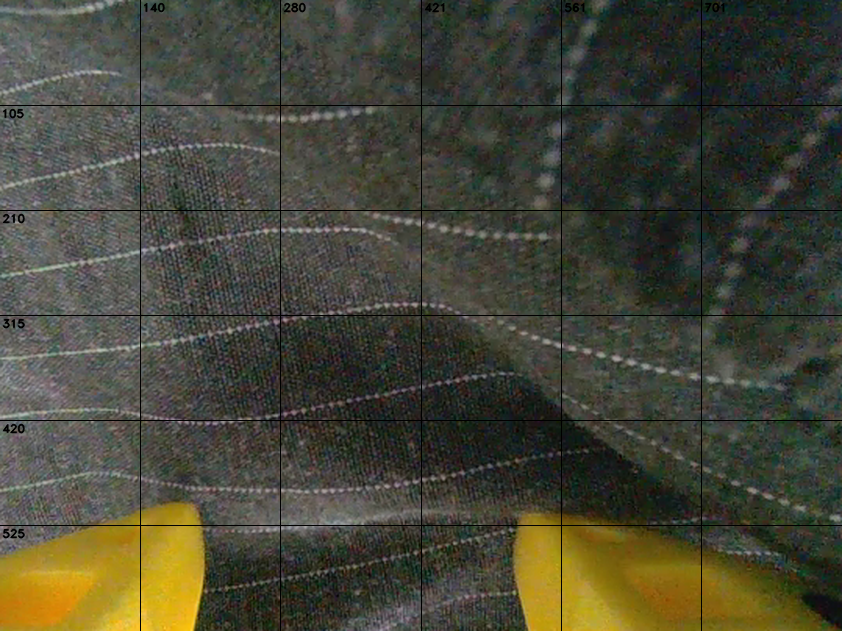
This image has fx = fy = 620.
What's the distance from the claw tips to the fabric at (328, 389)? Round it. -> 1 inch
